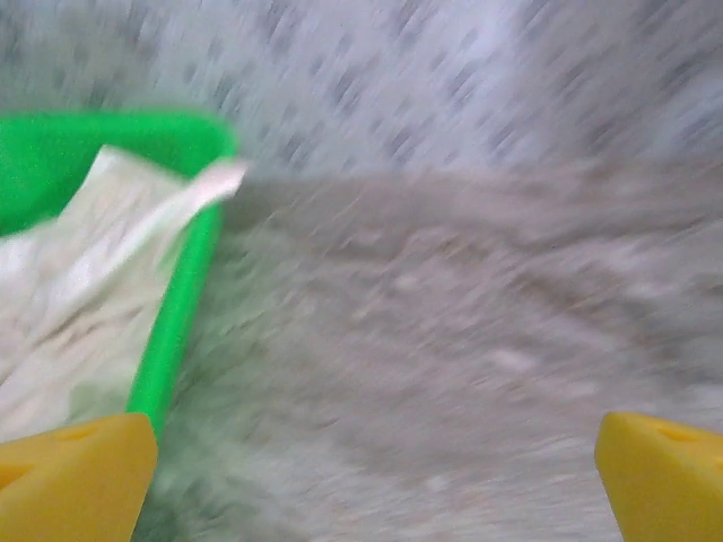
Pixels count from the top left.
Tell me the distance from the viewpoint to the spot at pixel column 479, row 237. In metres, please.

0.439

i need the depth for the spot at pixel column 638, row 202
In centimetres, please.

47.5

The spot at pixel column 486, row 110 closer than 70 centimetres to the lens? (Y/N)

Y.

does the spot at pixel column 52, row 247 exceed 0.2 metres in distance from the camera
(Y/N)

Y.

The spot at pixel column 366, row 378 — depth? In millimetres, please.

338

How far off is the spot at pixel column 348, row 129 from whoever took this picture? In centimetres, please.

46.4

